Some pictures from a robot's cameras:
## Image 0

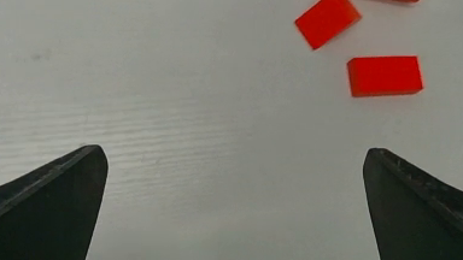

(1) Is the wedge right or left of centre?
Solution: right
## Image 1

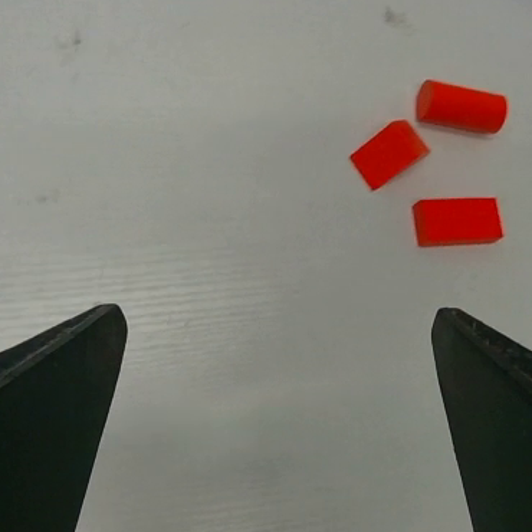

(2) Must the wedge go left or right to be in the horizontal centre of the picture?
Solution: left
